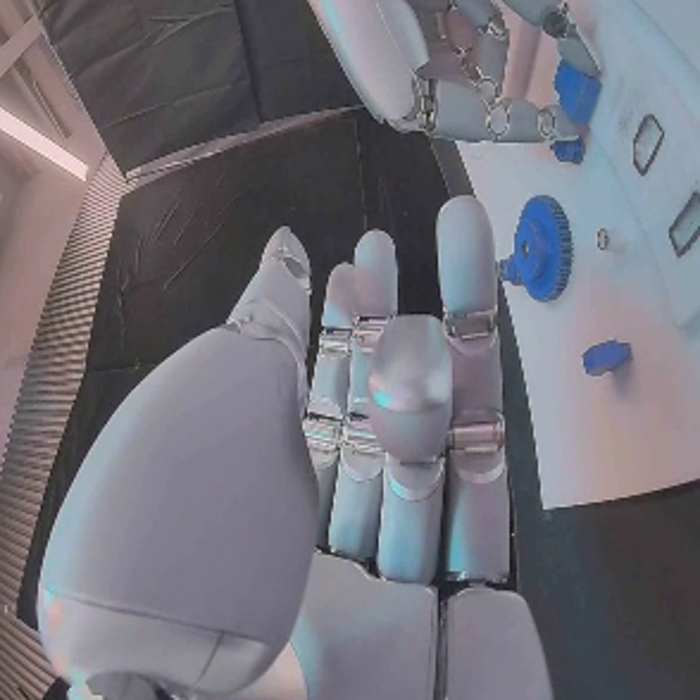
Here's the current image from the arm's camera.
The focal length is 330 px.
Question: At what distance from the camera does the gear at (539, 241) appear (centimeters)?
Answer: Estimated at 20.7 centimeters.

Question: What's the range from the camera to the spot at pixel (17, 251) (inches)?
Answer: Around 49.3 inches.

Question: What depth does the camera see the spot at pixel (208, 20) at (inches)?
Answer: The spot at pixel (208, 20) sits about 30.9 inches away.

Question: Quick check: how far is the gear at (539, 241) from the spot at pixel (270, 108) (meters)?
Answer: ~1.221 meters

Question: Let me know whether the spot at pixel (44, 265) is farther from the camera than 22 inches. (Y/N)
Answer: Y

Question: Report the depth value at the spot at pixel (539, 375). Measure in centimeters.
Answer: About 25.7 centimeters.

